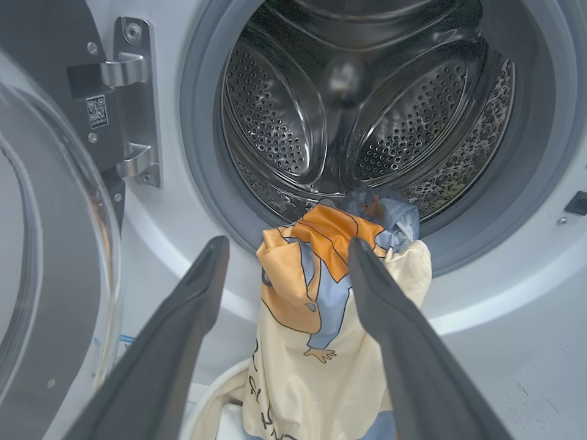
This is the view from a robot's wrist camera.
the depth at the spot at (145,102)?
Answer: Approximately 9.6 in
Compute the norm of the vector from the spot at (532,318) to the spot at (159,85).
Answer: Approximately 17.8 in
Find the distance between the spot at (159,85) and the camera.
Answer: Approximately 9.5 in
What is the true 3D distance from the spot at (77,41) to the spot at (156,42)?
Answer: Approximately 2.4 in
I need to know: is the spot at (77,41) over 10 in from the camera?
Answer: Nope
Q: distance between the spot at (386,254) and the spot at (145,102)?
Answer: Approximately 10.3 in
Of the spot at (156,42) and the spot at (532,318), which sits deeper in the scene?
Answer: The spot at (532,318)
